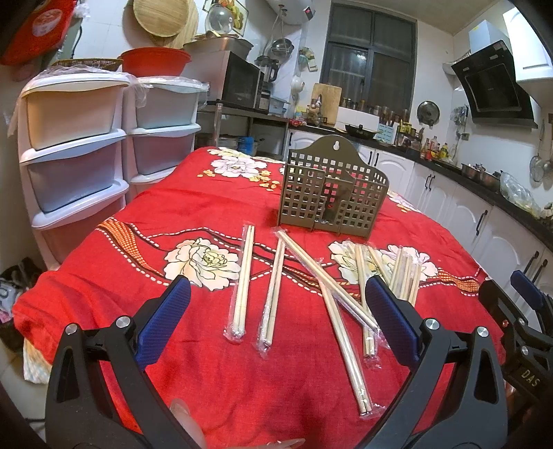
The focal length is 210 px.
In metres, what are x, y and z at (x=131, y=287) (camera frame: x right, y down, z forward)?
(-0.153, 0.071, 0.179)

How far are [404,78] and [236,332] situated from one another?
284.9 cm

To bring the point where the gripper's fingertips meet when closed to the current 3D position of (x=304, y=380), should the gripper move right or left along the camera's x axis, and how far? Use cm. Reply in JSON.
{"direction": "right", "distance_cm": 2.3}

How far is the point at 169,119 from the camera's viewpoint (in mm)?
627

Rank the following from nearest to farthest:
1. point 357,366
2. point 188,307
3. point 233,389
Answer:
point 233,389, point 357,366, point 188,307

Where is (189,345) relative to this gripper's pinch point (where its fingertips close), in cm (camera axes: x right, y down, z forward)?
(-7.0, 6.7, 1.0)

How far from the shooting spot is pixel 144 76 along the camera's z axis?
0.490 meters

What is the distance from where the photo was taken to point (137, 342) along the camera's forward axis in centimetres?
5.6

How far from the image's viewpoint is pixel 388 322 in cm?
7.6

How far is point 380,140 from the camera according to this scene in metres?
2.020

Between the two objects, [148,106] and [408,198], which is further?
[408,198]

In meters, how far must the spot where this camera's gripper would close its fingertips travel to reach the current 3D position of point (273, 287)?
0.101

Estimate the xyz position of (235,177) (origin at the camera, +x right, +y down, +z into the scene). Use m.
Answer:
(-0.105, -0.112, 0.547)

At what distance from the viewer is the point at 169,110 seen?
59.7 cm

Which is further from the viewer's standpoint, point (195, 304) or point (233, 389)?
point (195, 304)

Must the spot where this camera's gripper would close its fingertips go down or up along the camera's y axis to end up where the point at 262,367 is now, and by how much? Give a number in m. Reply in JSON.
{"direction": "down", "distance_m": 0.080}

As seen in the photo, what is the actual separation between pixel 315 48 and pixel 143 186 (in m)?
2.449

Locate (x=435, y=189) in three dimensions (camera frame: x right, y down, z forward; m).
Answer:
(1.118, -0.217, 1.177)

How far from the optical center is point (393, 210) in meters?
0.507

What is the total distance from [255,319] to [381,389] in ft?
0.440

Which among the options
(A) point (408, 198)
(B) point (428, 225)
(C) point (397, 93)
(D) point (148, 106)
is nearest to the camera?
(B) point (428, 225)

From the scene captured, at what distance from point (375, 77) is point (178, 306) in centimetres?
281.4

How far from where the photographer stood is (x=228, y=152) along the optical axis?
703mm

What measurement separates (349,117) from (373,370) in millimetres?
2477

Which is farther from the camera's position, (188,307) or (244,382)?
(188,307)

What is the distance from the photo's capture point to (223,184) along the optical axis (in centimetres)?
48.7

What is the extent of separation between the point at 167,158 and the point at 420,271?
813mm
